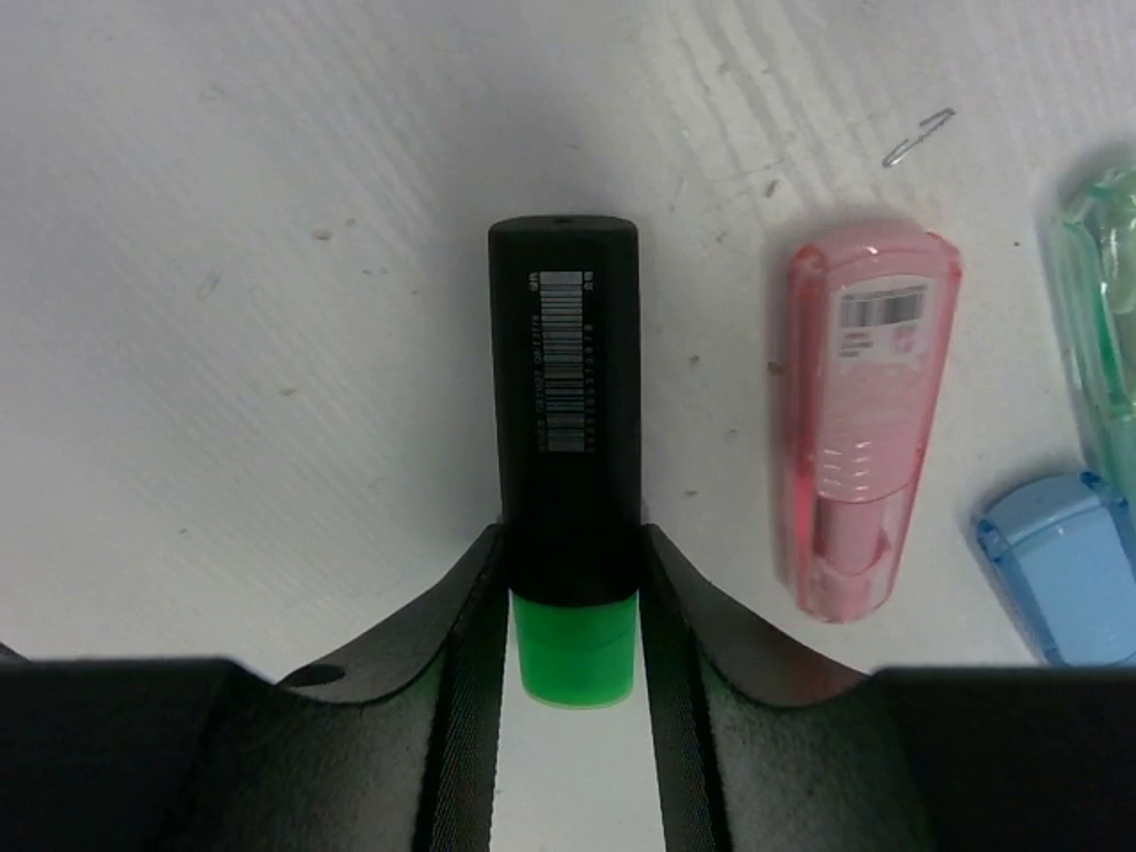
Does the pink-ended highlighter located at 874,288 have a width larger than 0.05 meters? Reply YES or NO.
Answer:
NO
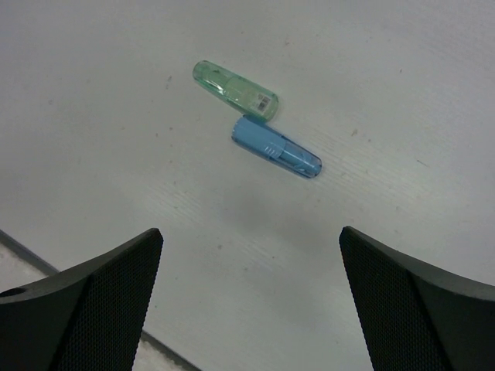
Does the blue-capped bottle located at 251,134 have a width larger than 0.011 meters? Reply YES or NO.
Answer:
YES
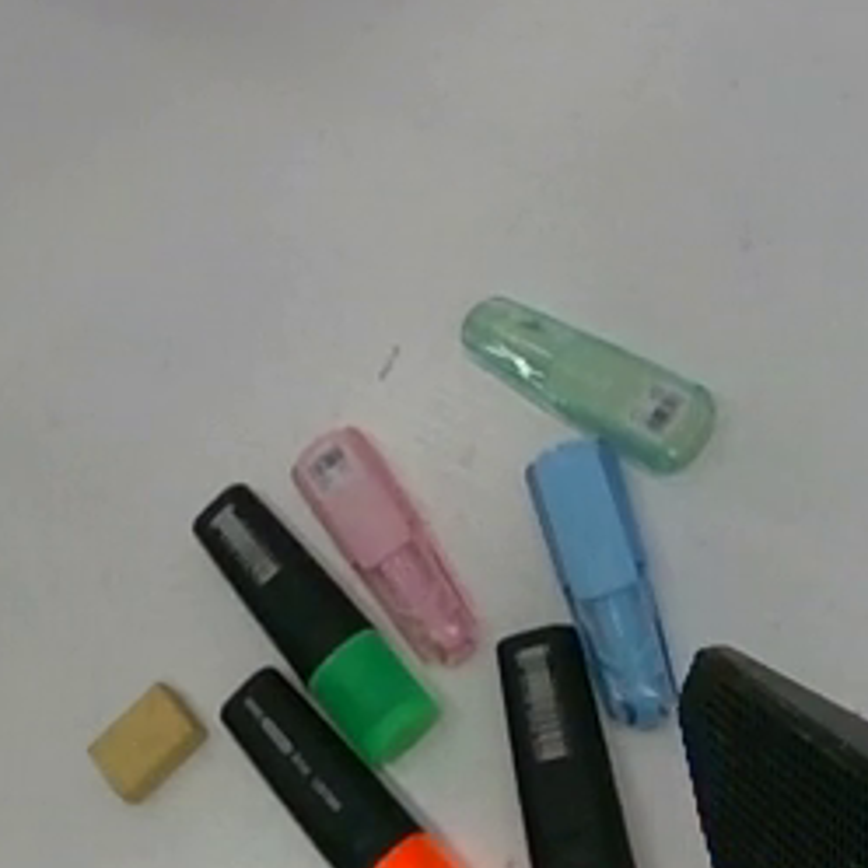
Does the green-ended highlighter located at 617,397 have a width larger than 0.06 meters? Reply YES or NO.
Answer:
NO
